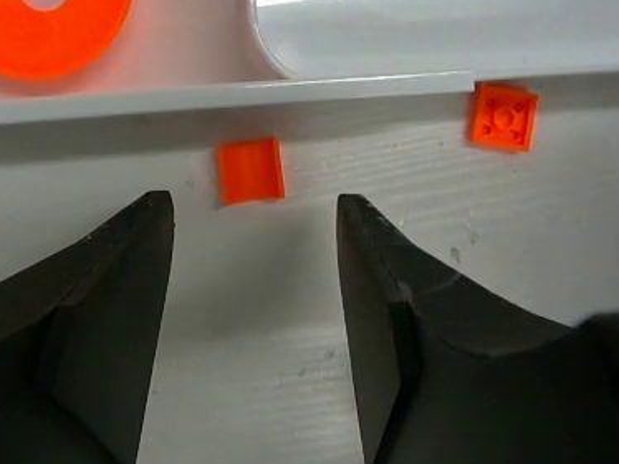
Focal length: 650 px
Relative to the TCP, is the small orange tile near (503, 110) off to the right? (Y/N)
Y
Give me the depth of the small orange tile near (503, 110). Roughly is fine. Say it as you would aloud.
one hundred seventy-four millimetres
